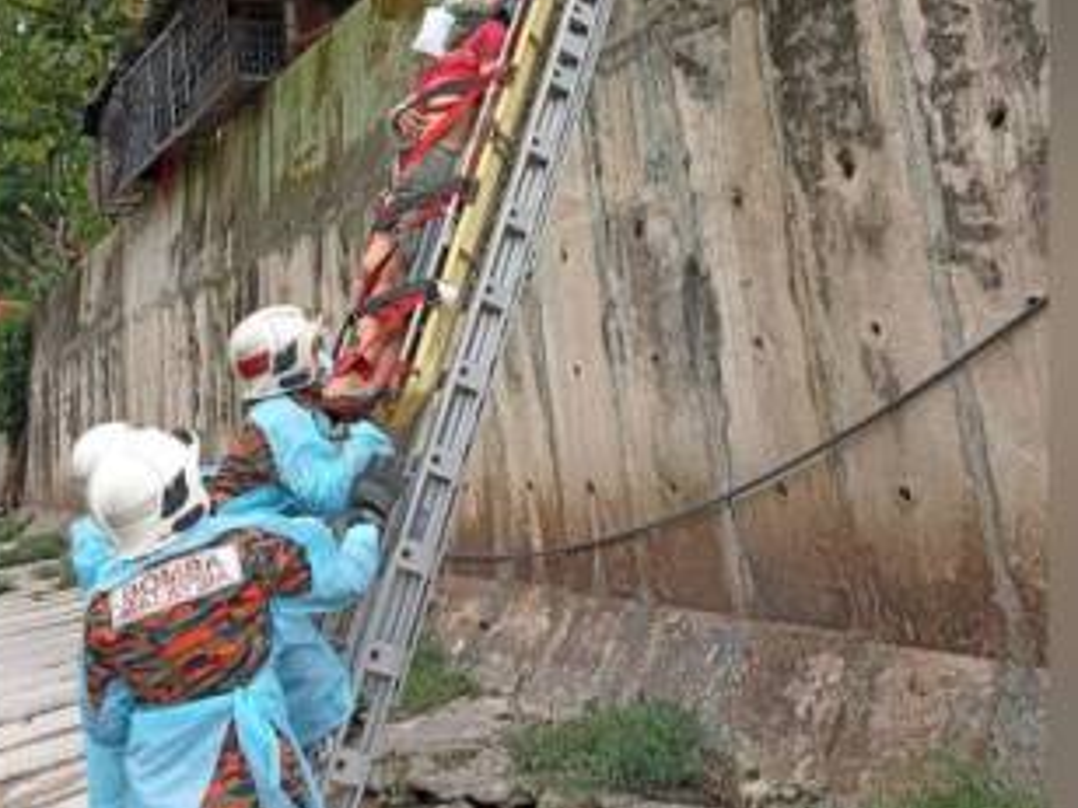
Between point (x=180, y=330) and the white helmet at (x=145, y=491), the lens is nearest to the white helmet at (x=145, y=491).
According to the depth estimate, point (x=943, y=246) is 5.23 m from the camera.
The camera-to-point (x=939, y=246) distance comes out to 5.24 m.
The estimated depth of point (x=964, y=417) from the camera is 5.20 m.
